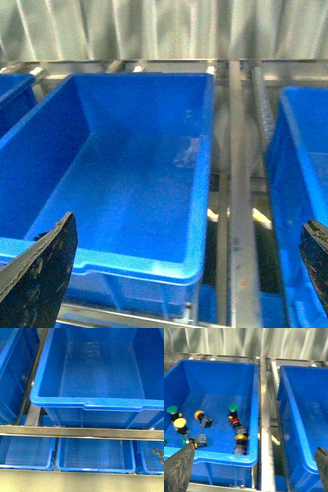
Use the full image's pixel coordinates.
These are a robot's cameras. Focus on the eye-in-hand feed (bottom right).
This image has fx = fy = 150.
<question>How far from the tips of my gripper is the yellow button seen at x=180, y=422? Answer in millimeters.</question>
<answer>about 436 mm</answer>
